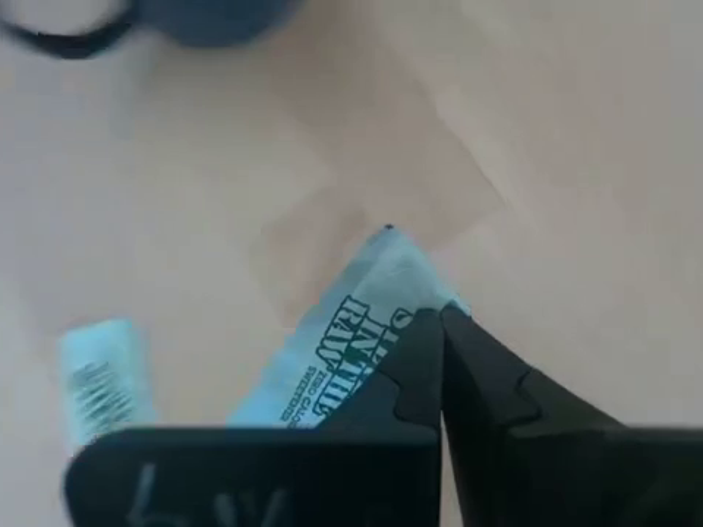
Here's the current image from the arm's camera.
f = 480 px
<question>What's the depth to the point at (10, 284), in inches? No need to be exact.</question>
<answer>Roughly 9 in</answer>
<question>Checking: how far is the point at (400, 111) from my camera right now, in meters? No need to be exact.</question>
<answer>Roughly 0.20 m</answer>
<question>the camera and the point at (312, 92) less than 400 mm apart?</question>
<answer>Yep</answer>
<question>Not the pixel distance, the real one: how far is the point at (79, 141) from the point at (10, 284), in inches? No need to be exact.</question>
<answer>Roughly 3 in</answer>
